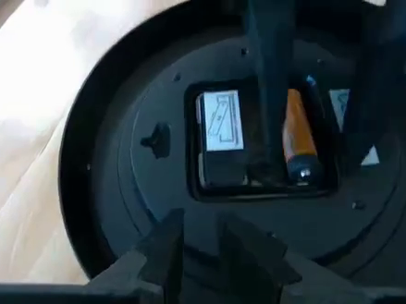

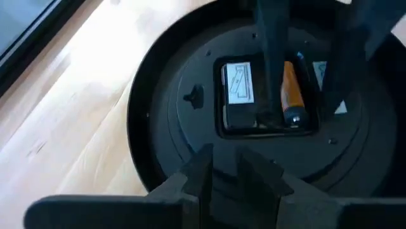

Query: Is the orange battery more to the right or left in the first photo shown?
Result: right
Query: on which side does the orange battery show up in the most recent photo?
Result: right
